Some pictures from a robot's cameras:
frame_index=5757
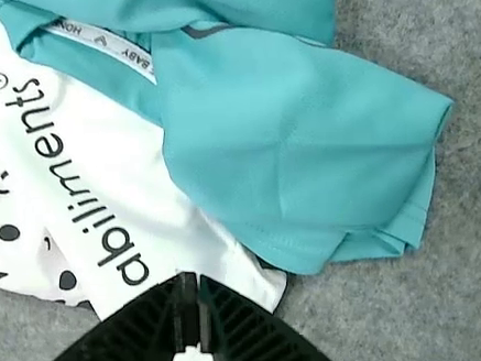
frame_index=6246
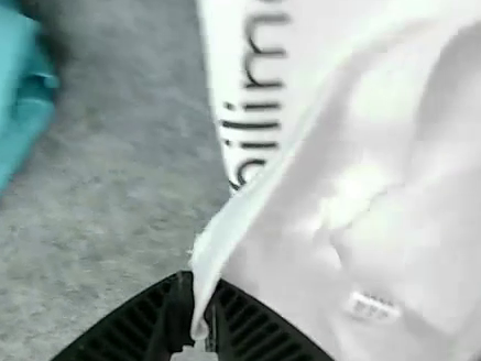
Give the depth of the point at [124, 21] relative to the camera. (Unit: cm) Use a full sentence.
Looking through the camera, the point at [124, 21] is about 17.7 cm away.
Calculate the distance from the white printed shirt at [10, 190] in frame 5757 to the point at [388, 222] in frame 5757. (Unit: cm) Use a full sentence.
The distance of the white printed shirt at [10, 190] in frame 5757 from the point at [388, 222] in frame 5757 is about 18.4 cm.
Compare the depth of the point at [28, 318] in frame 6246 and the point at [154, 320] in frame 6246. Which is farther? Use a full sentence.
Checking the point at [28, 318] in frame 6246 against the point at [154, 320] in frame 6246, the farther from the camera turns out to be the point at [28, 318] in frame 6246.
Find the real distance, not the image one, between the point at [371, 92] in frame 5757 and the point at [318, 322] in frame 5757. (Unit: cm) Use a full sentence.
From the point at [371, 92] in frame 5757 to the point at [318, 322] in frame 5757 it is 12.9 cm.
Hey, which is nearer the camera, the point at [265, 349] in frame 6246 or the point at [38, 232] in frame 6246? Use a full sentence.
Of the point at [265, 349] in frame 6246 and the point at [38, 232] in frame 6246, the lower depth value goes to the point at [265, 349] in frame 6246.
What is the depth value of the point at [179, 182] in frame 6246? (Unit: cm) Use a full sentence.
As far as I can tell, the point at [179, 182] in frame 6246 is 19.8 cm from the camera.
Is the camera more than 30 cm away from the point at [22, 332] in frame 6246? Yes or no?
no
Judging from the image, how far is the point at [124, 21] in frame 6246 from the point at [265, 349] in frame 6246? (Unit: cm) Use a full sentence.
A straight line from the point at [124, 21] in frame 6246 to the point at [265, 349] in frame 6246 would be 12.7 cm long.
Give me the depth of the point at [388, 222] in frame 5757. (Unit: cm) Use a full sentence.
The distance between the lens and the point at [388, 222] in frame 5757 is 24.9 cm.
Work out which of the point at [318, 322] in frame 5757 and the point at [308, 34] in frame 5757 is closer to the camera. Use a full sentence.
Of the point at [308, 34] in frame 5757 and the point at [318, 322] in frame 5757, the one nearer the lens is the point at [308, 34] in frame 5757.
